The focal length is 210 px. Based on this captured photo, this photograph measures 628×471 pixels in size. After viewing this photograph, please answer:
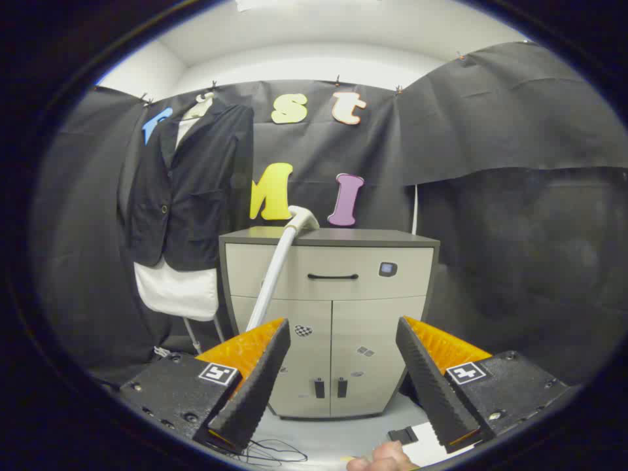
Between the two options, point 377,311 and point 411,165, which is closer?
point 377,311

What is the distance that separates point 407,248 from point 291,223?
0.951ft

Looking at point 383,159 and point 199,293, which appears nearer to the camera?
point 199,293

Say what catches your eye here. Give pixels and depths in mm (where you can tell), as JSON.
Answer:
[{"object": "white garment", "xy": [178, 293], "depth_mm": 513}, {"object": "thin black cable", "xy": [271, 451]}, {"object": "dark jacket", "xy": [186, 186], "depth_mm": 524}, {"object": "grey cabinet", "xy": [330, 297], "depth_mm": 485}]

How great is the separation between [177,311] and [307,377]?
474 millimetres

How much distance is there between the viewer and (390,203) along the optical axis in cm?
103.3

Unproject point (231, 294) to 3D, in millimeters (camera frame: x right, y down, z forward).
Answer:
(-209, 162, 473)

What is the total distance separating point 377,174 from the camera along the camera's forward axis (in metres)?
1.04

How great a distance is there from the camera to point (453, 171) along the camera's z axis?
62.2cm

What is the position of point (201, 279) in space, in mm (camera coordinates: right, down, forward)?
(-321, 136, 521)

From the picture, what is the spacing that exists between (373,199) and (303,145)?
0.49 meters

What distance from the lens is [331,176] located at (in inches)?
40.66

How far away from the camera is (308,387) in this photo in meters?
0.53

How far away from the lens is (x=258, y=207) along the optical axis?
103.7cm

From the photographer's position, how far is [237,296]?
47.3cm

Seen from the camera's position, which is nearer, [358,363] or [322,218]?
[358,363]

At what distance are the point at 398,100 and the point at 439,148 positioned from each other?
21.69 inches

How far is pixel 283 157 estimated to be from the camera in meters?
1.01
